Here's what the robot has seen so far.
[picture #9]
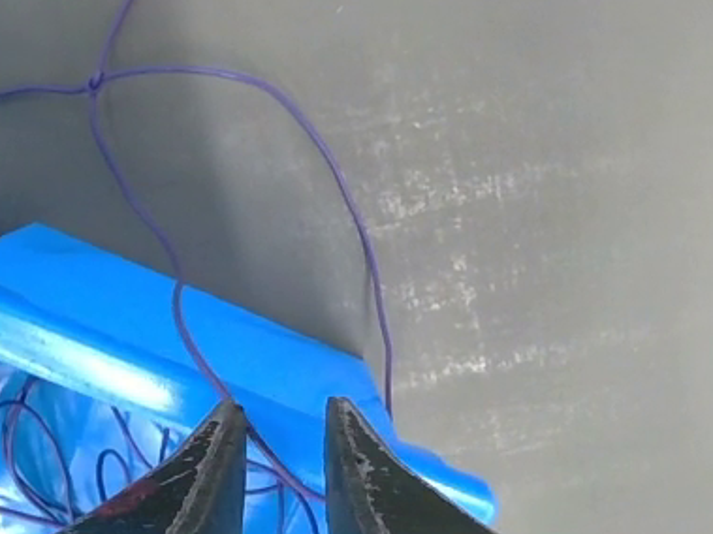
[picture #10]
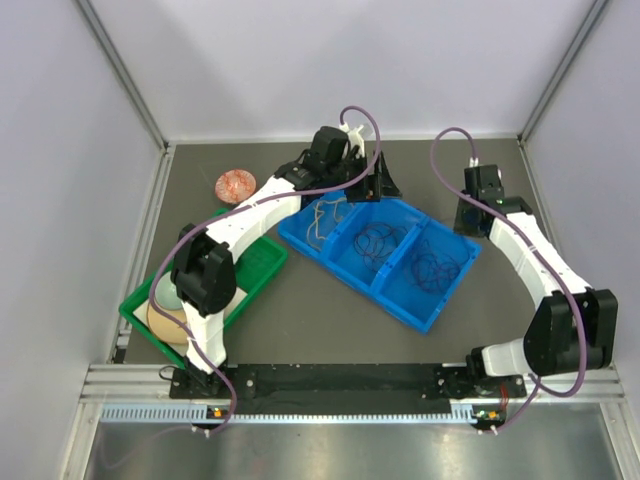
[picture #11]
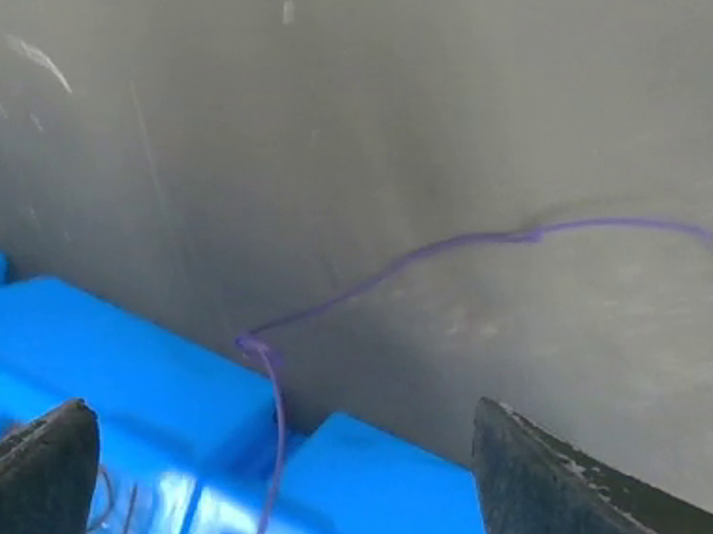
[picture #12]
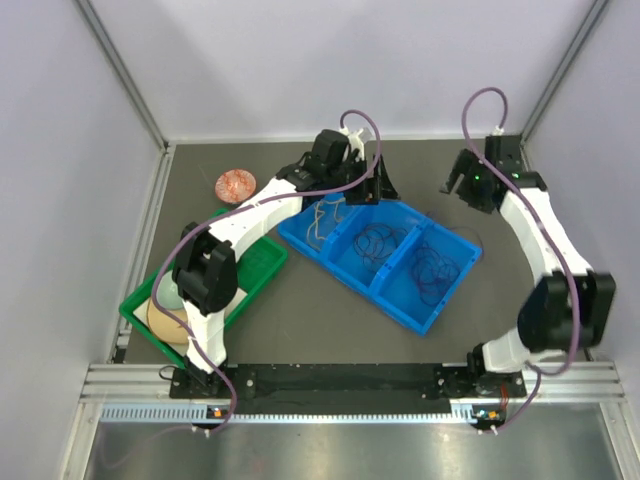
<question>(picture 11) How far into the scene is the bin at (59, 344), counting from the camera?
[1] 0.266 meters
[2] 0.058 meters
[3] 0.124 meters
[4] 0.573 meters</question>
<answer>1</answer>
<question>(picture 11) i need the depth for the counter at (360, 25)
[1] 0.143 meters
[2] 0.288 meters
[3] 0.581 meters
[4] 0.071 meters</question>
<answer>2</answer>
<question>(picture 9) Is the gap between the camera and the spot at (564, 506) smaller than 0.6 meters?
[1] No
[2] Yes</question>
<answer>2</answer>
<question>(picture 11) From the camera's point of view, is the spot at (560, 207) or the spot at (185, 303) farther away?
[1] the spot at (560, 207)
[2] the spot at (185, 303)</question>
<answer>2</answer>
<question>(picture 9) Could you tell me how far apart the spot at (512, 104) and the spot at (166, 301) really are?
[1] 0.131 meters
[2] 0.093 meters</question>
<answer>1</answer>
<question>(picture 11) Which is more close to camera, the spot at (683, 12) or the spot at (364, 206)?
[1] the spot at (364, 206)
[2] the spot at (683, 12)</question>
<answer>2</answer>
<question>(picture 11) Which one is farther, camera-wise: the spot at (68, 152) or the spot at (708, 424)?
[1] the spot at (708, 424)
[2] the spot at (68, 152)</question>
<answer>2</answer>
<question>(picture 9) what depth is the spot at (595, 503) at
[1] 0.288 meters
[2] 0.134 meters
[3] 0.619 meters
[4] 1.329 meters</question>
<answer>1</answer>
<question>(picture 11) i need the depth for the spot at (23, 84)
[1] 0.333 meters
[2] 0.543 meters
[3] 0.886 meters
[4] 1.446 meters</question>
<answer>1</answer>
